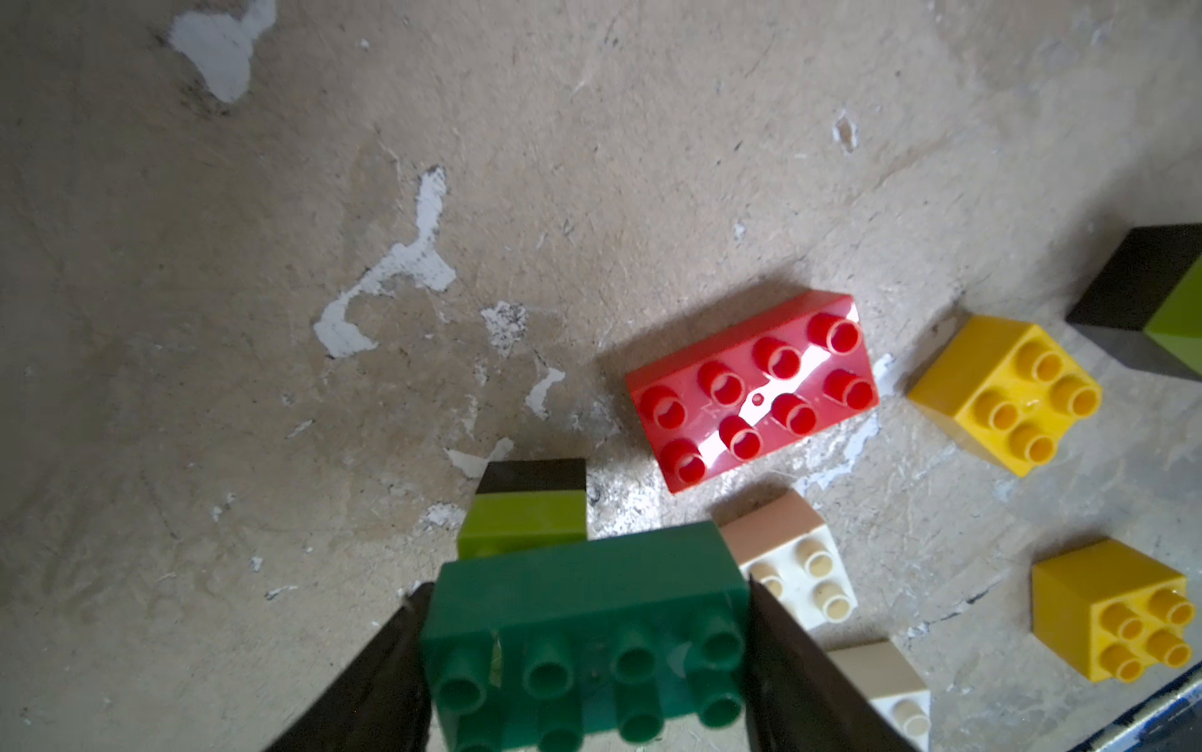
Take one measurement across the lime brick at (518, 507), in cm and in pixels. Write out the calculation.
True size ≈ 3.1 cm
Opposite edges: (469, 510), (587, 505)
Size in pixels = √((587 - 469)² + (510 - 505)²) = 118 px
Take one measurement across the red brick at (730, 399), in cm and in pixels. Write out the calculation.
True size ≈ 6.1 cm
Opposite edges: (647, 437), (863, 339)
Size in pixels = √((863 - 647)² + (437 - 339)²) = 237 px
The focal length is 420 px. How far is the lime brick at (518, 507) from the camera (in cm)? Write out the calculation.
Depth = focal length · true size / size in pixels = 420 · 3.1 / 118 = 11.0 cm
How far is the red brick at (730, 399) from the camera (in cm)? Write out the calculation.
Depth = focal length · true size / size in pixels = 420 · 6.1 / 237 = 10.8 cm
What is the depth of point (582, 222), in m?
0.12
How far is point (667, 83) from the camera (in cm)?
11.6
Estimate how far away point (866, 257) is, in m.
0.13
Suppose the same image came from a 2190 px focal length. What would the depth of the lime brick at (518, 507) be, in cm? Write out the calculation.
Depth = focal length · true size / size in pixels = 2190 · 3.1 / 118 = 57.5 cm
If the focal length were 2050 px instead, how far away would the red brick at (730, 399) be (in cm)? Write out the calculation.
Depth = focal length · true size / size in pixels = 2050 · 6.1 / 237 = 52.8 cm
